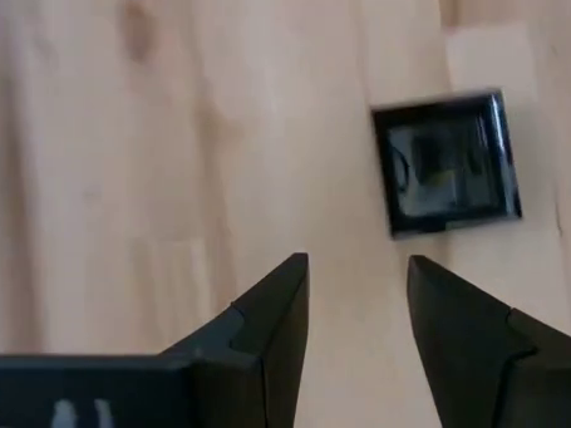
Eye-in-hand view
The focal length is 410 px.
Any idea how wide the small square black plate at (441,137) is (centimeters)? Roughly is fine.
6 cm.

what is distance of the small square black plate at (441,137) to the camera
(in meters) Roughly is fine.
0.20 m.

